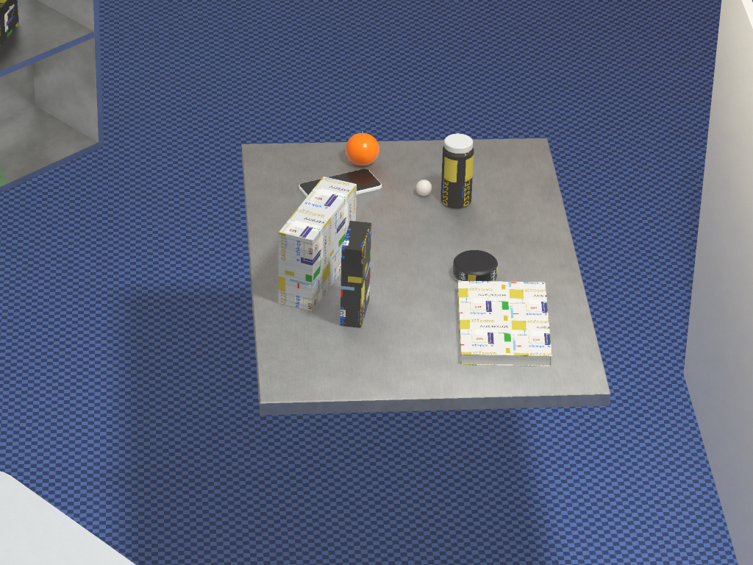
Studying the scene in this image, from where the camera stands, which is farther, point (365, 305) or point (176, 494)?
point (176, 494)

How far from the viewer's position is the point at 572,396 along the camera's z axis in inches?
199.02

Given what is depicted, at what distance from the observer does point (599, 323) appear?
6341 mm

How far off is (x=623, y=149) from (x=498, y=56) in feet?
1.808

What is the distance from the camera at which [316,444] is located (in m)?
5.938

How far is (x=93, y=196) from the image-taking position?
22.129 ft

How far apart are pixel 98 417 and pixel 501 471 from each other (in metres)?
0.874

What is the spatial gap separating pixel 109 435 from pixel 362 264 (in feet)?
3.416

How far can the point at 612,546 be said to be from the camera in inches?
223.40

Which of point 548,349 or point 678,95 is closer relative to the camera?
point 548,349

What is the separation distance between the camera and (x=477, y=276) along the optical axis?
17.444 ft

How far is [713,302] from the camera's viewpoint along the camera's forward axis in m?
5.826

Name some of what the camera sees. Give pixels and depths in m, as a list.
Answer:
- box [355,274]: 5.147 m
- jar [457,171]: 5.512 m

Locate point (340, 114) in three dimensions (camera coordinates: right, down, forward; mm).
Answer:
(-92, -426, 7096)

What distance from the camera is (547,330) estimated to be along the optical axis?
5177mm

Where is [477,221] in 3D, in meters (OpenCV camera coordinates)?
(0.200, -0.120, 5.529)

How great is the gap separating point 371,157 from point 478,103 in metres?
1.528

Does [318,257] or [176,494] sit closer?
[318,257]
